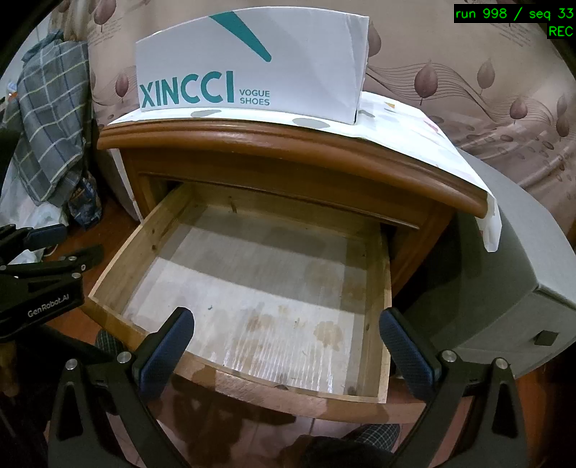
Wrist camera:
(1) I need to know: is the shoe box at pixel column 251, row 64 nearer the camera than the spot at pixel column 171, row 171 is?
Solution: Yep
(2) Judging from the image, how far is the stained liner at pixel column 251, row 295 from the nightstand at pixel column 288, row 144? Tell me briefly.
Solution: Just about 21 cm.
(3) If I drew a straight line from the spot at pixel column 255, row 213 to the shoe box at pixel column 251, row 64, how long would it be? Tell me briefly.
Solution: Just about 27 cm.
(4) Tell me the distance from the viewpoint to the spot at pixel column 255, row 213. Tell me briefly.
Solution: That's 40 cm.
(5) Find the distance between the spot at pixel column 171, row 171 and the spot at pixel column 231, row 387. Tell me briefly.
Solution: Estimated: 25 cm.
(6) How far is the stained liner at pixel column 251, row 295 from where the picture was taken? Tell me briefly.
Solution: The stained liner at pixel column 251, row 295 sits about 30 cm away.
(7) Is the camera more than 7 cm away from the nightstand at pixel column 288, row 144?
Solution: Yep
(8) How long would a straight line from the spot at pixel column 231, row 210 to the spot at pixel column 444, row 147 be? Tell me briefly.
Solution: roughly 37 cm
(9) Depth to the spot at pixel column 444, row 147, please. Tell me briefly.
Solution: Approximately 19 cm.
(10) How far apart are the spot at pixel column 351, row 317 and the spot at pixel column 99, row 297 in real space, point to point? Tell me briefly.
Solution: My estimate is 35 cm.
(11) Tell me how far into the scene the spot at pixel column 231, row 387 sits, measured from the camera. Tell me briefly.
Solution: About 11 cm.
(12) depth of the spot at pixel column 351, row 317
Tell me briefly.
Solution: About 29 cm from the camera.
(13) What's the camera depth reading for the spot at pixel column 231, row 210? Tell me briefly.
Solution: It's roughly 41 cm from the lens.
